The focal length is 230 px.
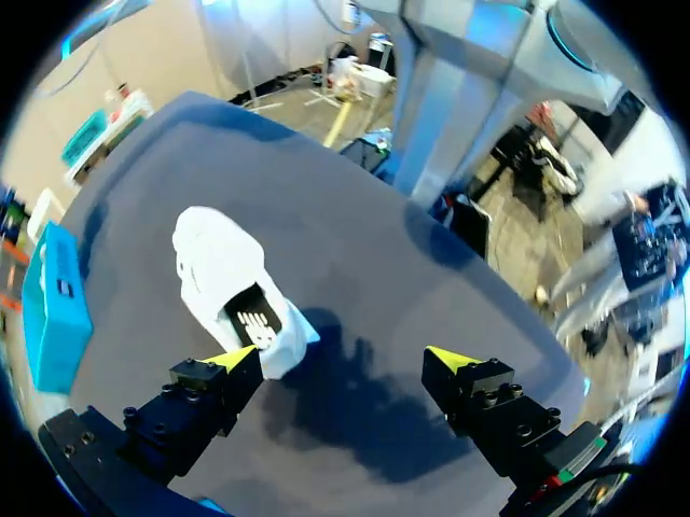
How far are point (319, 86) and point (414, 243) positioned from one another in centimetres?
235.9

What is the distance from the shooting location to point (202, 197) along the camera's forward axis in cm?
36.1

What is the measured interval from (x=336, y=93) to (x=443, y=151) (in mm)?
1742

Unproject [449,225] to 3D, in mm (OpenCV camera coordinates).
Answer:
(456, -164, 899)

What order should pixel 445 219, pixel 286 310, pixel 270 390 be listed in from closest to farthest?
pixel 286 310 < pixel 270 390 < pixel 445 219

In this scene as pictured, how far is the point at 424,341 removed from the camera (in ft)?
0.972

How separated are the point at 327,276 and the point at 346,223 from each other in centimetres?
9.2

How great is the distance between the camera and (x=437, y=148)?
545mm

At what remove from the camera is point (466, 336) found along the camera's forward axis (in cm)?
30.1

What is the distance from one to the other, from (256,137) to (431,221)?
0.408 meters

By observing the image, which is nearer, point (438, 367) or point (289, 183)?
point (438, 367)

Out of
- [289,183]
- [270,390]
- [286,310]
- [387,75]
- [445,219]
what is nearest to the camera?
[286,310]

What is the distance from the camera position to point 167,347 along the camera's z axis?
0.262m

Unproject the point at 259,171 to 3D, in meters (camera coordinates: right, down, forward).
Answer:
(-0.159, -0.174, 0.386)

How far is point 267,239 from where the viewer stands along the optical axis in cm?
33.8

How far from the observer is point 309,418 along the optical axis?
25.0 cm

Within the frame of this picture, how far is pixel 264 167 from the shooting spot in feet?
1.281

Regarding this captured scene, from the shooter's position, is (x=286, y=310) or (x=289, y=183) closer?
(x=286, y=310)

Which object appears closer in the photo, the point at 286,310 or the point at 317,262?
the point at 286,310

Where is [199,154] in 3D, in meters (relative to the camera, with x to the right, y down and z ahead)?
(-0.330, -0.252, 0.405)

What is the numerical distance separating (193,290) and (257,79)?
95.49 inches

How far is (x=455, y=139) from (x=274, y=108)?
1.805m

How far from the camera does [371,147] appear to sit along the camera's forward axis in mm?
1032
